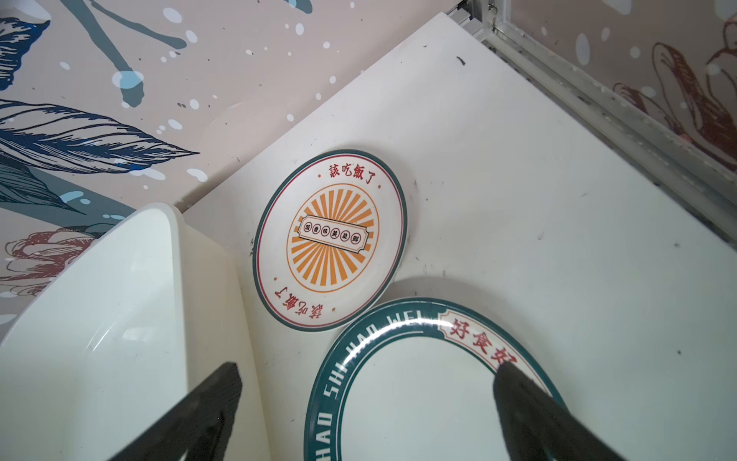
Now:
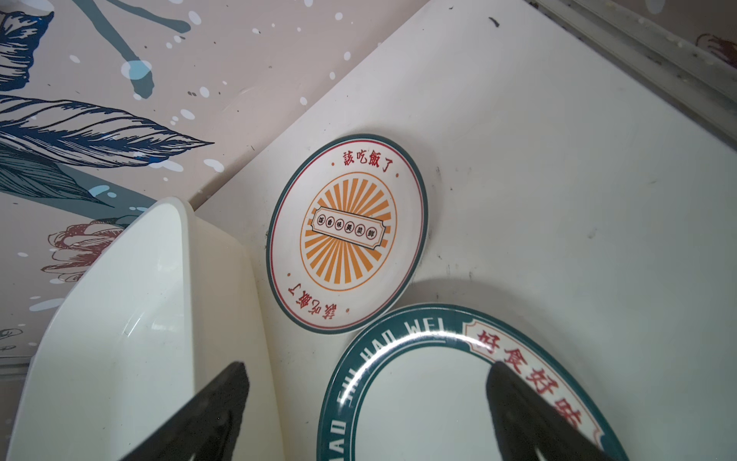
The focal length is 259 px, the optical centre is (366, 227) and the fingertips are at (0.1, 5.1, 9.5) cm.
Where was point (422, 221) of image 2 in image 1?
[402, 227]
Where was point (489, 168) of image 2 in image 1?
[458, 182]
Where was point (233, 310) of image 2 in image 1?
[221, 313]
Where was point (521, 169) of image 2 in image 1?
[484, 183]
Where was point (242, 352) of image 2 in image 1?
[230, 355]
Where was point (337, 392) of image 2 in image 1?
[324, 385]
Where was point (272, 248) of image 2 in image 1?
[258, 254]
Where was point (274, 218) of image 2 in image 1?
[261, 225]
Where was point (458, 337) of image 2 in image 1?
[434, 326]
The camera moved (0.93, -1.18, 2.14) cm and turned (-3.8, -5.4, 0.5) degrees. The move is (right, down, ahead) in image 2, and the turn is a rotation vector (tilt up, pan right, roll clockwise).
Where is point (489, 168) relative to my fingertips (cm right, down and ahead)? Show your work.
In image 1: (458, 182)
Lens distortion: small
Corrected for the turn = (458, 182) rotated by (3.8, 5.4, -0.5) degrees = (488, 161)
Disparity in y = 161 - 168 = -7 px, too small to triangulate
Depth ~ 20.7 cm
Right of the camera ~ 9.9 cm
Down from the camera ~ -4.4 cm
Offset = (right, down, depth) - fingertips = (9.9, -4.4, 20.7) - (0.1, 5.1, 9.5) = (9.8, -9.5, 11.2) cm
Between the fingers? no
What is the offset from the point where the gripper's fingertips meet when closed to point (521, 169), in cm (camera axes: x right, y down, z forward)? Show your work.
In image 1: (484, 183)
Lens distortion: small
Corrected for the turn = (484, 183) rotated by (3.8, 5.4, -0.5) degrees = (516, 161)
Disparity in y = 161 - 169 = -8 px, too small to triangulate
Depth ~ 19.5 cm
Right of the camera ~ 11.7 cm
Down from the camera ~ -4.1 cm
Offset = (right, down, depth) - fingertips = (11.7, -4.1, 19.5) - (0.1, 5.1, 9.5) = (11.6, -9.2, 10.0) cm
Between the fingers? no
